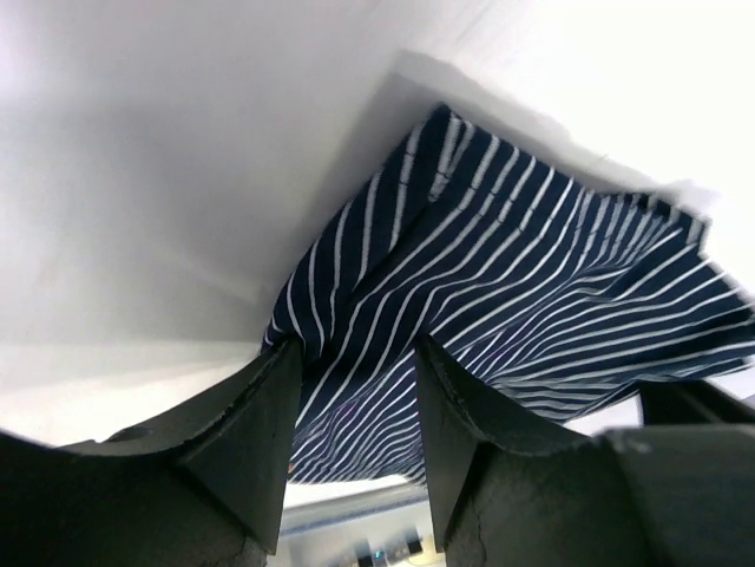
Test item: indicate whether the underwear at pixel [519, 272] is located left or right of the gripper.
Right.

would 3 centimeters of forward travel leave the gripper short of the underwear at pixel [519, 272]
No

